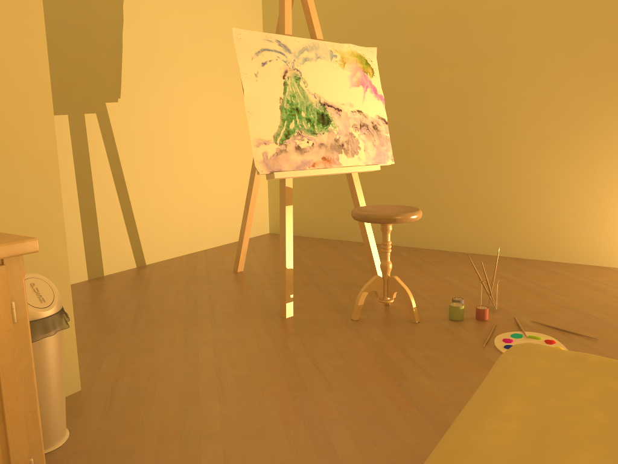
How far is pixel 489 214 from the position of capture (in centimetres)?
403

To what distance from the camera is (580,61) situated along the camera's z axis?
355 centimetres

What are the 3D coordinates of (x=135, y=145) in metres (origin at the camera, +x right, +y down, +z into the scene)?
(-1.23, -0.62, 3.80)

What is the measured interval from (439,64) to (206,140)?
193 centimetres

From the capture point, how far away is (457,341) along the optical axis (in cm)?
239

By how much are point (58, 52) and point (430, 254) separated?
2.91 m

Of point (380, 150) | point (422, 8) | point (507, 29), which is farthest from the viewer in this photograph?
point (422, 8)

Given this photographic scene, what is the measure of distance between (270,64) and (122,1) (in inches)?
61.4

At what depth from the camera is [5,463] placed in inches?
42.2

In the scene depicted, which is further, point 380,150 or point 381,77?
point 381,77

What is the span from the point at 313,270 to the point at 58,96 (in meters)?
1.97

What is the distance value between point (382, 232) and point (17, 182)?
1.62 metres

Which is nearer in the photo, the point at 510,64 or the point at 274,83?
the point at 274,83

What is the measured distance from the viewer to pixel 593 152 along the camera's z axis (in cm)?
359

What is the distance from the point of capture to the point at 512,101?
382 centimetres

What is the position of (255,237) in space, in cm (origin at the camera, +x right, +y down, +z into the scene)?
(-50, 5, 498)

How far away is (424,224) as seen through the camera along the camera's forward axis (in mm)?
4330

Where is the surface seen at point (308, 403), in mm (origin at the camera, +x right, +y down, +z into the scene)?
(-3, 593, 1856)

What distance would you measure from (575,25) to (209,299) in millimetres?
2956

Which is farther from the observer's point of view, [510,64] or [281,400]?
[510,64]

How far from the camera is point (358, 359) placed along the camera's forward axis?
221 centimetres

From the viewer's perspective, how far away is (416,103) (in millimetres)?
4209

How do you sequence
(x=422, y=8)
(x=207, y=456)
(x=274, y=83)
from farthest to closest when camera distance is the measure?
(x=422, y=8) > (x=274, y=83) > (x=207, y=456)
